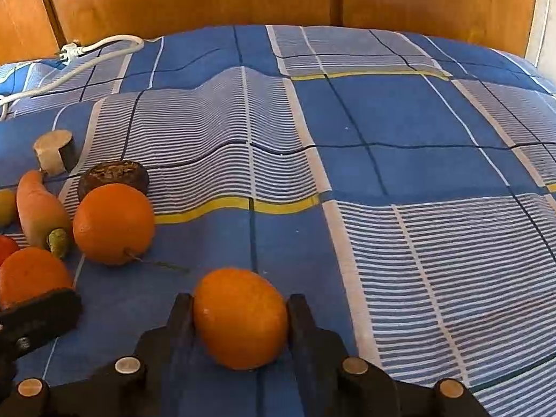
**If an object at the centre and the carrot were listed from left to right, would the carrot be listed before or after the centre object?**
before

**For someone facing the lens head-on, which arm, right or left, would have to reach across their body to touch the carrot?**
left

